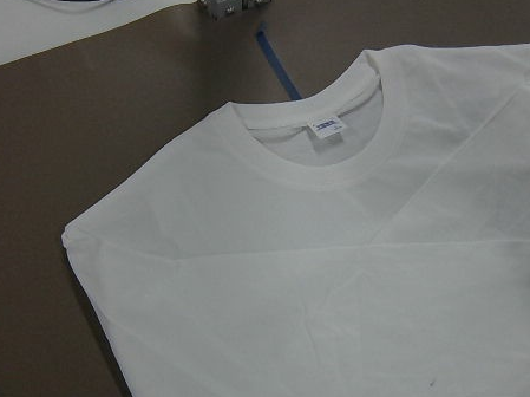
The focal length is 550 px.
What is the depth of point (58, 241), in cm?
44.0
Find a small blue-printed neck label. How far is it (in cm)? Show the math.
Location: (325, 128)
Edge pixels: (313, 131), (342, 121)
Size in pixels = √((342 − 313)² + (131 − 121)²) = 31 px
True size ≈ 3.0 cm
Depth = focal length × true size / size in pixels = 550 × 3.0 / 31 = 53.2 cm
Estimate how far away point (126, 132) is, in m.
0.483
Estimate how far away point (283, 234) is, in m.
0.471
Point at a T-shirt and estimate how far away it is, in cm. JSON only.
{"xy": [338, 311], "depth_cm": 45.3}
